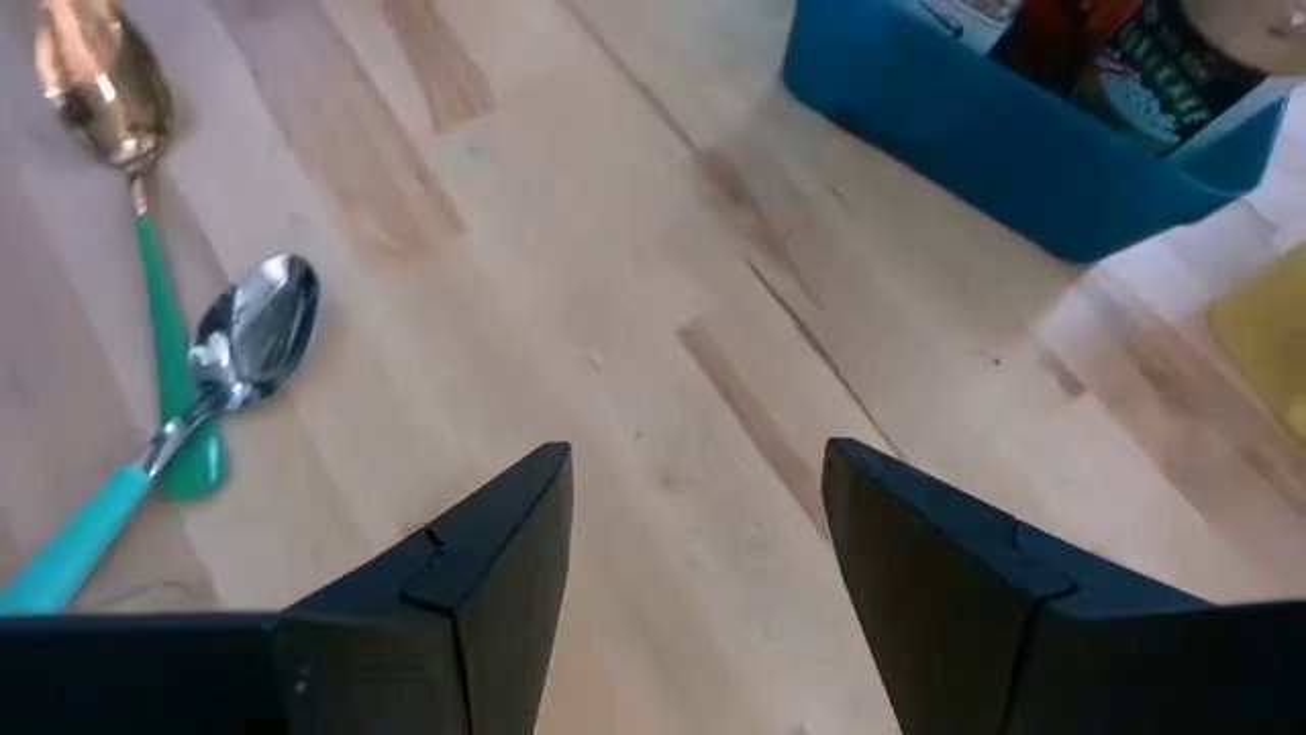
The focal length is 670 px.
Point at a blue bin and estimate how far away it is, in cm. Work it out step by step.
Position in the image: (919, 94)
Opposite edges: (784, 78), (1236, 198)
Size in the image = √((1236 - 784)² + (198 - 78)²) = 468 px
Real size ≈ 17.6 cm
Distance from the camera = focal length · real size / size in the image = 670 · 17.6 / 468 = 25.2 cm
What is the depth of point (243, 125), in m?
0.27
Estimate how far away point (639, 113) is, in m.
0.30
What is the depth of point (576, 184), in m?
0.28
